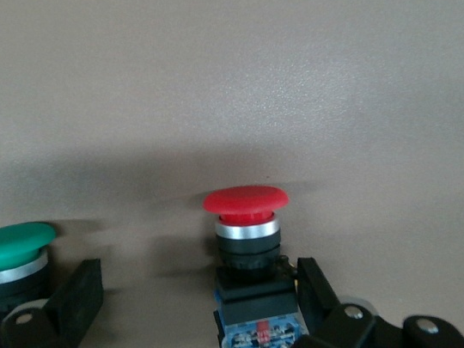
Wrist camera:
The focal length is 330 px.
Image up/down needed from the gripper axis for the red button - Up
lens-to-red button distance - 15.0 cm
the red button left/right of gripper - Right
